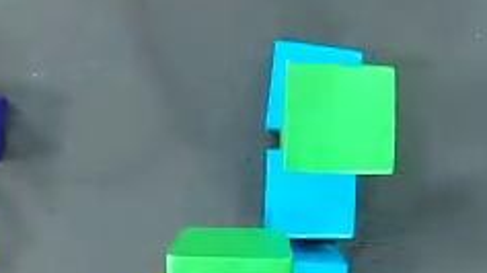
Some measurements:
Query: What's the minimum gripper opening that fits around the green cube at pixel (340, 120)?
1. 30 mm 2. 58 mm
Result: 1
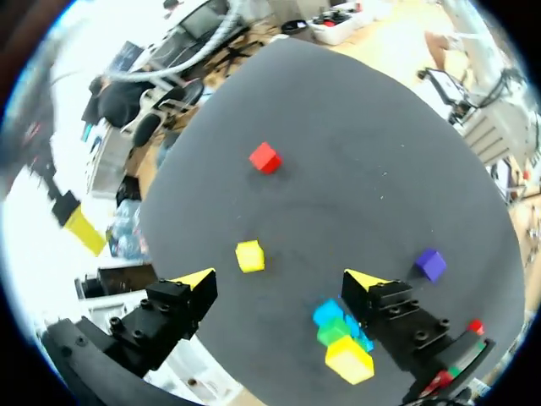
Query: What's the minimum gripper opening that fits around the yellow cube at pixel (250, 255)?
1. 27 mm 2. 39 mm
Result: 2
